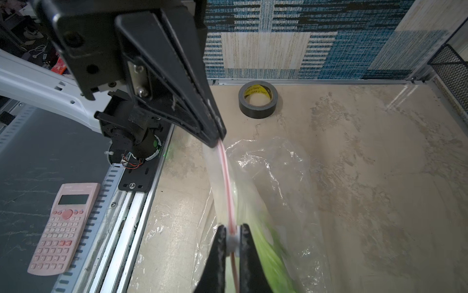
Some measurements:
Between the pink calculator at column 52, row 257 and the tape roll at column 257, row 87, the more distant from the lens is the tape roll.
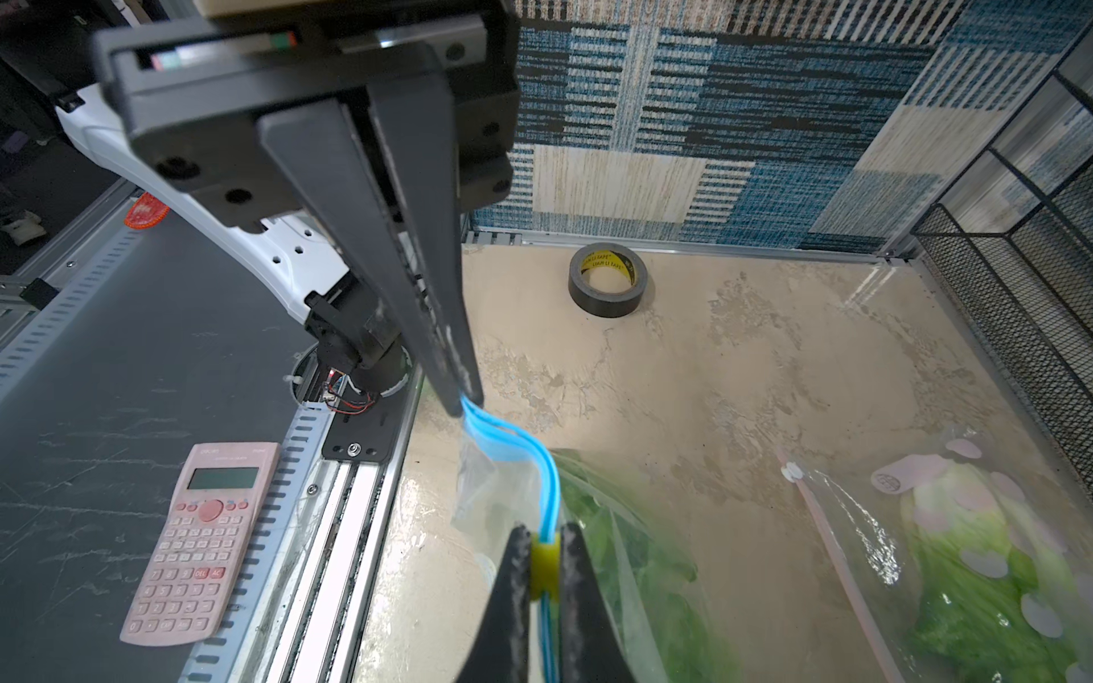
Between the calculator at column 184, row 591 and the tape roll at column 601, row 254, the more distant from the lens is the tape roll.
